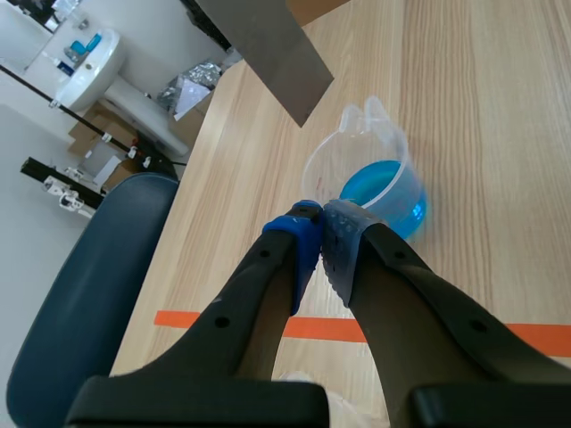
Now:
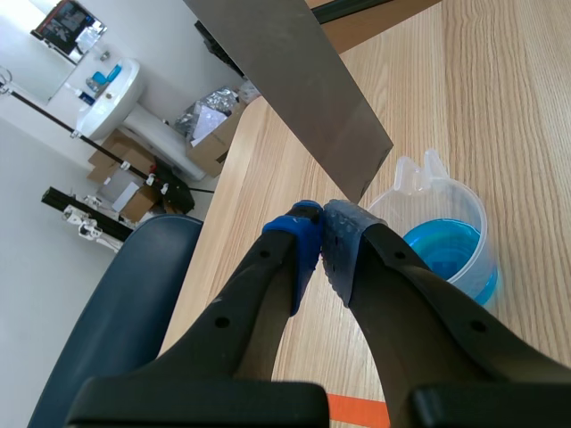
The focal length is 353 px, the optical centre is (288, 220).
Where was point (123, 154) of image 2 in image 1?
[104, 127]
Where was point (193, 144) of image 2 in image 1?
[176, 118]
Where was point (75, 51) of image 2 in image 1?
[52, 19]
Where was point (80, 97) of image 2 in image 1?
[59, 67]
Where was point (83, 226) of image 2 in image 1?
[64, 197]
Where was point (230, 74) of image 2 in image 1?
[213, 47]
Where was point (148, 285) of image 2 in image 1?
[127, 239]
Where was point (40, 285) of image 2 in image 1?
[22, 255]
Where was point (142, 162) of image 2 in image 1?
[124, 136]
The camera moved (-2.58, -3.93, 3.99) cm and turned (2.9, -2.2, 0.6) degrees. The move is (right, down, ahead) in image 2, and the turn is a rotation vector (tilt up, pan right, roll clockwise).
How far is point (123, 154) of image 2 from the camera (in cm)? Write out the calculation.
In image 1: (104, 127)
Lens distortion: small
With the camera's turn undone = (104, 127) rotated by (-2.9, 2.2, -0.6) degrees = (122, 149)
Parallax in y = 149 - 154 = -5 px, too small to triangulate
Estimated depth ≈ 214.6 cm
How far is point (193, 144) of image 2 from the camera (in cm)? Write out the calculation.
In image 1: (176, 118)
Lens distortion: small
With the camera's turn undone = (176, 118) rotated by (-2.9, 2.2, -0.6) degrees = (191, 139)
Parallax in y = 139 - 144 = -5 px, too small to triangulate
Estimated depth ≈ 210.0 cm
